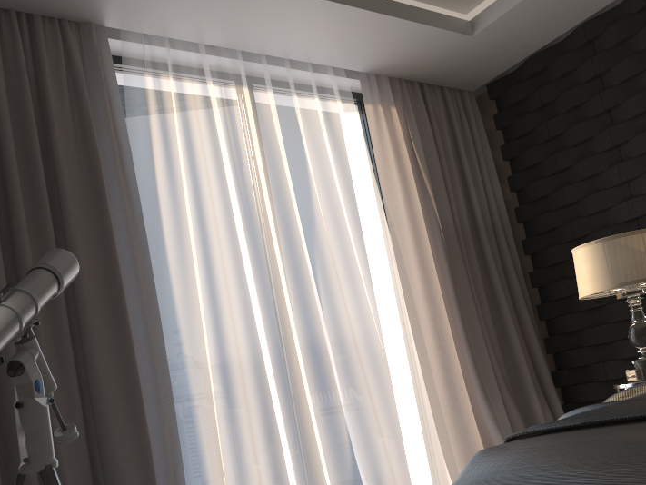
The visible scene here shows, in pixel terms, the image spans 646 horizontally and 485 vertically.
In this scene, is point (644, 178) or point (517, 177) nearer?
point (644, 178)

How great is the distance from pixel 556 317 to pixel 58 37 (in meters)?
3.01

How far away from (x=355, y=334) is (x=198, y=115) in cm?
130

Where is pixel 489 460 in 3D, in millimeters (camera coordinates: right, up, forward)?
(439, -577, 2078)

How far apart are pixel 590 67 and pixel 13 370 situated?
332 centimetres

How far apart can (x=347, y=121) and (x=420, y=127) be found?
0.51 metres

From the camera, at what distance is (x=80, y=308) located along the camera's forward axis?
2.98m

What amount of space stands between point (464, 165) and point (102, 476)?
2783 millimetres

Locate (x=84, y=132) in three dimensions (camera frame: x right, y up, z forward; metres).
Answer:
(-0.95, 0.44, 3.26)

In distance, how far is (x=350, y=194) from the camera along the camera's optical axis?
13.8 feet

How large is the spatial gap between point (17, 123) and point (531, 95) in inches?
112

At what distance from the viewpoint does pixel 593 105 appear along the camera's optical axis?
4253 millimetres

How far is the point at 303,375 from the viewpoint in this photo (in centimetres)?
362

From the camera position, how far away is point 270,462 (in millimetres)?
3449

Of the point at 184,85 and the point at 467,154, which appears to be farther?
the point at 467,154

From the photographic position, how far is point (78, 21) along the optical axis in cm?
341

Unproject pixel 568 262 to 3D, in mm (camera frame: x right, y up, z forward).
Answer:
(1391, -111, 4471)

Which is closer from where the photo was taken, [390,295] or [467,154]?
[390,295]

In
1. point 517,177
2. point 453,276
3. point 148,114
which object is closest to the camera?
point 148,114

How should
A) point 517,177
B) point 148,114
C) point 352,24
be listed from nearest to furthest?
point 148,114
point 352,24
point 517,177

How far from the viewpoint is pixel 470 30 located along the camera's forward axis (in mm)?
4226

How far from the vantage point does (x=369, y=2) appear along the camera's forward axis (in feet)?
12.4

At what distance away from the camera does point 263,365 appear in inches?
138
